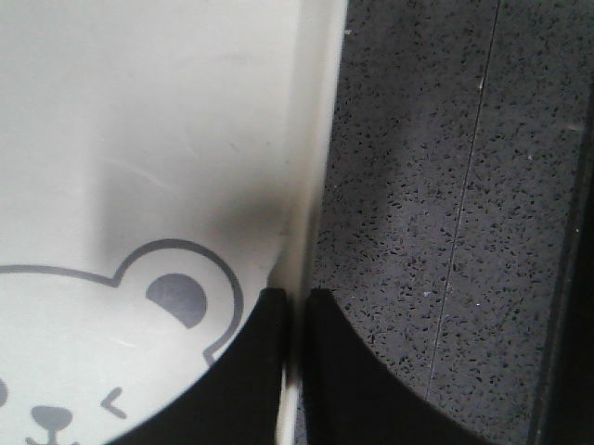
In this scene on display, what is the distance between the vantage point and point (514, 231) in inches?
9.60

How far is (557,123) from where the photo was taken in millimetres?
244

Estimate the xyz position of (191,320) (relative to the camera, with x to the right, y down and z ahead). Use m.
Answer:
(-0.031, 0.033, 0.136)

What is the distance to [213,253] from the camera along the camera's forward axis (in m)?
0.137

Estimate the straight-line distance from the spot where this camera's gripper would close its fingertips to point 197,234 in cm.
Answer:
4.1

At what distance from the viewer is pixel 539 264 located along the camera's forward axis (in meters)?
0.243

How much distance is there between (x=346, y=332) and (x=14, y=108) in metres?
0.106

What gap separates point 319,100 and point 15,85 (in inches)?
3.17

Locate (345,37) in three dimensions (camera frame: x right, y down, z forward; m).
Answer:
(0.026, -0.093, 0.250)

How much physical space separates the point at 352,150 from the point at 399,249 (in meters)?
0.060

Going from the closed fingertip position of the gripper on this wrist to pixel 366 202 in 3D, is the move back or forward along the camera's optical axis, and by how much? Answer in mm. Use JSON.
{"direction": "forward", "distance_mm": 130}

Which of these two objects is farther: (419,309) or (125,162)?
(419,309)

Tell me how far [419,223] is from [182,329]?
0.500 ft

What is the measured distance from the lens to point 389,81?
0.251m

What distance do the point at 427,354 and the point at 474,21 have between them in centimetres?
18.0

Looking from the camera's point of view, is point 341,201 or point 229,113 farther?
point 341,201

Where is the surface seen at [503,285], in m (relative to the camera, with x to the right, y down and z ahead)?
(0.108, 0.040, 0.244)

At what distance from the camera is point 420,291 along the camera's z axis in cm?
24.7

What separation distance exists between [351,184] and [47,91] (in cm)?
16.0

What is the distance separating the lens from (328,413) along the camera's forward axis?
67mm

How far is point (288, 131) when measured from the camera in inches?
5.11

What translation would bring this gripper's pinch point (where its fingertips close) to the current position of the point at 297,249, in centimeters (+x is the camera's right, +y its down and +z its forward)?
(0.0, -1.8, 1.3)

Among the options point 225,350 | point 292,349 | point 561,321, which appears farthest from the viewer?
point 561,321

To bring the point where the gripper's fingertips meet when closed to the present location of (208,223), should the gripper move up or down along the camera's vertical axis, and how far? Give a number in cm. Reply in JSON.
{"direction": "up", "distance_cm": 2.5}

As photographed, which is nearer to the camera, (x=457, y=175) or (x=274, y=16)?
(x=274, y=16)

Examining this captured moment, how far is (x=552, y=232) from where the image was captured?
9.55 inches

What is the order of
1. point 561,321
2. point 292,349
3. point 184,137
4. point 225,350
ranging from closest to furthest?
point 225,350 < point 292,349 < point 184,137 < point 561,321
